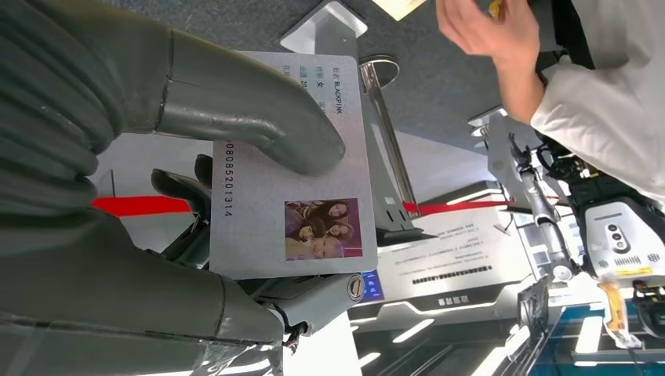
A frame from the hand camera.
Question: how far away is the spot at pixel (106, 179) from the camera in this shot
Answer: 95 in

